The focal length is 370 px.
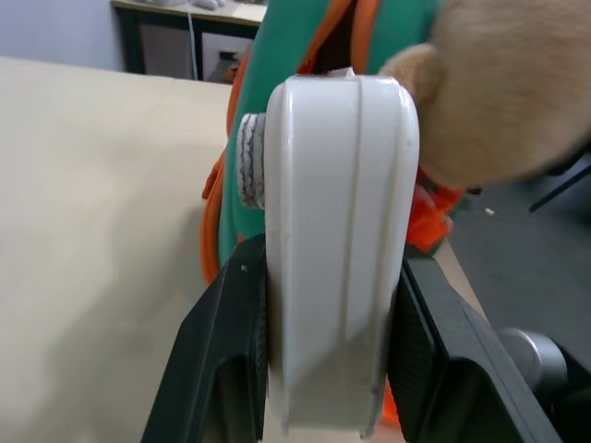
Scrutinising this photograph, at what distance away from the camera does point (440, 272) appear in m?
0.072

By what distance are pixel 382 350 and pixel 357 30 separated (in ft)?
0.397

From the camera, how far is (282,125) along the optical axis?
6.6cm

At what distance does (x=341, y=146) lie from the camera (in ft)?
0.213

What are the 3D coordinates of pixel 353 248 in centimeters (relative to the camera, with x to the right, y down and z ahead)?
(1.0, 0.5, 6.6)

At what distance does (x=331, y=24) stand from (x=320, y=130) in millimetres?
94

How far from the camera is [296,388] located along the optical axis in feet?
0.244

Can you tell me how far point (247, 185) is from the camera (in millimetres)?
77

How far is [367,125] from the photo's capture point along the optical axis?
0.065 m

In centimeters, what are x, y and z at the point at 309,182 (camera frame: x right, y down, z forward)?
(0.3, -0.7, 6.5)

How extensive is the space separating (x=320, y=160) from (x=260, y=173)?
1.6 cm

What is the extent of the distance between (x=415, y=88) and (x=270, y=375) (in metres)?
0.102

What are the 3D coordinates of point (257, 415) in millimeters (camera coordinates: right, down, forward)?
(-7, 33, 61)

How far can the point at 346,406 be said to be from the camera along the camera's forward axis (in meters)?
0.076

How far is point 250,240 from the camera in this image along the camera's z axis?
8.4cm

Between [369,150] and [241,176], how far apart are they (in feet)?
0.091

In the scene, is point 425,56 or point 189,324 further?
point 425,56

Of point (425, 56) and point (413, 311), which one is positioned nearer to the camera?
point (413, 311)

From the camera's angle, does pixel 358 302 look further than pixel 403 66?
No

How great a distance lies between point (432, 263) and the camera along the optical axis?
7.4 cm
